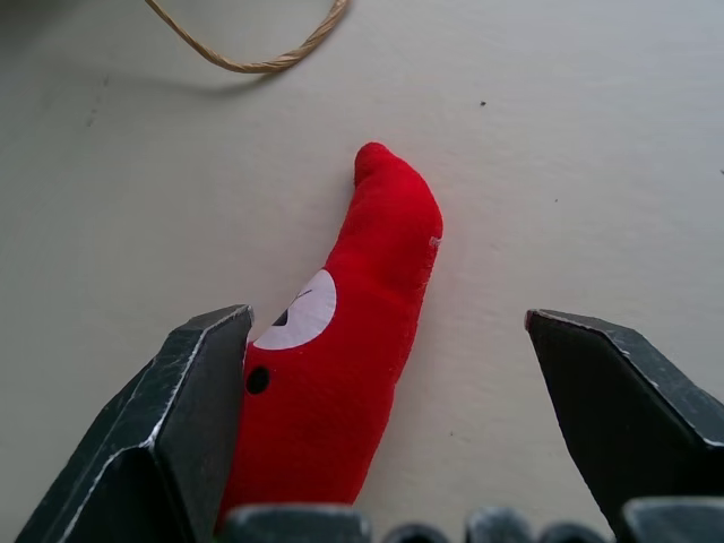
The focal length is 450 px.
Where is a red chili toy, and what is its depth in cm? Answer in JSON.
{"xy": [339, 375], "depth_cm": 11.0}
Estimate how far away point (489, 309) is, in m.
0.141
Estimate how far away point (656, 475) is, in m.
0.064
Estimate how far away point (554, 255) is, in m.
0.143
